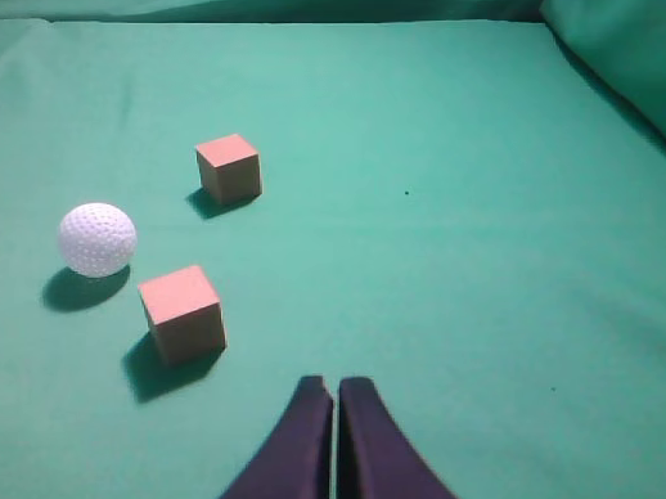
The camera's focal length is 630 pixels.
Q: what depth is the ball at (97, 238) at
A rough figure will do. Answer in a sentence.
A: The ball at (97, 238) sits about 32 cm away.
Q: Give me the range from the camera to the point at (559, 279). A rough figure will do. Answer in a sentence.
A: It's 35 cm away.
Q: Find the real distance, not the image one, between the ball at (97, 238) and the point at (307, 318). A rough figure will do. Tell me briefly.
A: 11 cm or so.
